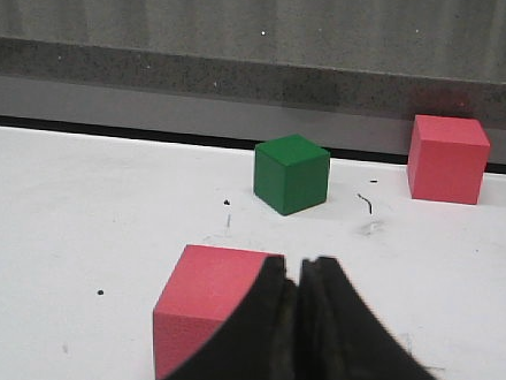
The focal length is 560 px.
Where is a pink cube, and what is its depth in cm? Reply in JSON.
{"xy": [449, 157], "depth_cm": 49.8}
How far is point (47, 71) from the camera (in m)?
0.58
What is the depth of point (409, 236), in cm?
46.7
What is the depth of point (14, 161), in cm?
53.8
